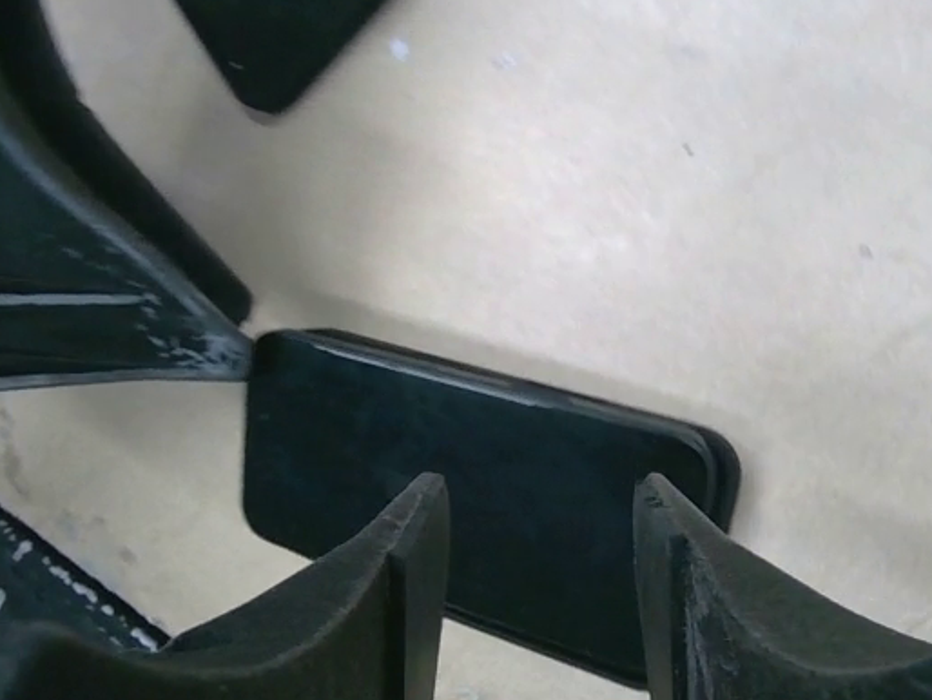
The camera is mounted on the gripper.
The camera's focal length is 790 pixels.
[INFO] lateral correction for the black phone seen at column 372, row 414: left
[INFO] the black phone seen at column 372, row 414 distance along gripper axis (cm): 6.3
